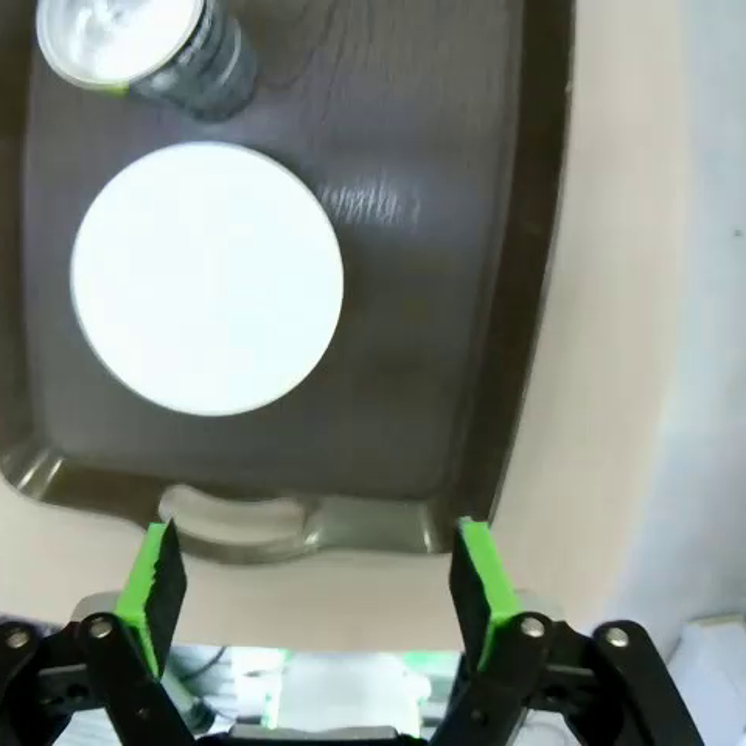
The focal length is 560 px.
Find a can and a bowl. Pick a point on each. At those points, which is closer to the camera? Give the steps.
Can: pixel (140, 47), depth ≈ 13.4 cm
Bowl: pixel (207, 280), depth ≈ 22.1 cm
Depths: 13.4 < 22.1
Closer: can
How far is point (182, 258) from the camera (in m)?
0.218
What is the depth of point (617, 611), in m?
1.413
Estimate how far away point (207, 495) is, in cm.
32.4
